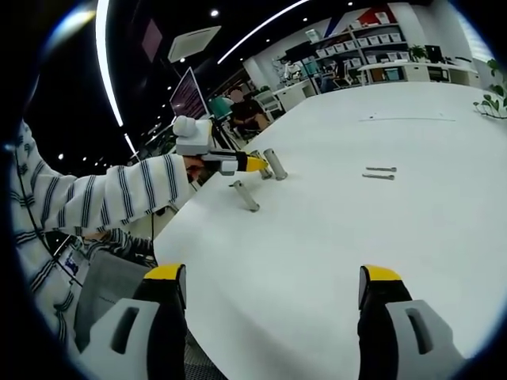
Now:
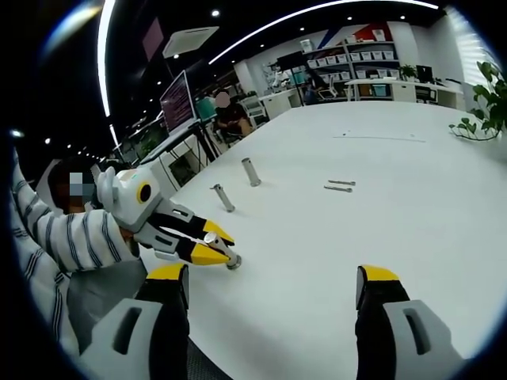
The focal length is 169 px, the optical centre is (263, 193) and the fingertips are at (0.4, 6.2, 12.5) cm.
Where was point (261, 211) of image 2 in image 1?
[291, 208]
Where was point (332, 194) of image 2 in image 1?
[371, 182]
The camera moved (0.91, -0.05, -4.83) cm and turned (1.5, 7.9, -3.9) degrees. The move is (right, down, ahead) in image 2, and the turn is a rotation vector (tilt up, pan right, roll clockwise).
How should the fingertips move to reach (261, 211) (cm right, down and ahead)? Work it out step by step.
Match in image 1: (291, 208)
Lens distortion: small
Without the rotation = (291, 208) rotated by (-1.5, -7.9, 3.9) degrees = (266, 213)
Shift in x = 266 - 261 = 5 px, too small to triangulate
Depth ≈ 30.5 cm
Right of the camera = (x - centre x) * depth / focal length = (261 - 263) * 30.5 / 169 = -0.4 cm
Down from the camera = (y - centre y) * depth / focal length = (211 - 193) * 30.5 / 169 = 3.2 cm
From the fingertips = (right, down, depth) - fingertips = (-0.4, 3.2, 30.5) - (0.4, 6.2, 12.5) = (-0.8, -3.0, 18.0) cm
Between the fingers? no
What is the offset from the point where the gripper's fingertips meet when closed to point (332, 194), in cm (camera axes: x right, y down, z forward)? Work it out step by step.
Match in image 1: (371, 182)
Lens distortion: too large to triangulate
Depth ≈ 27.5 cm
Right of the camera ≈ 11.8 cm
Down from the camera ≈ 0.1 cm
From the fingertips = (right, down, depth) - fingertips = (11.8, 0.1, 27.5) - (0.4, 6.2, 12.5) = (11.4, -6.1, 15.0) cm
Between the fingers? no
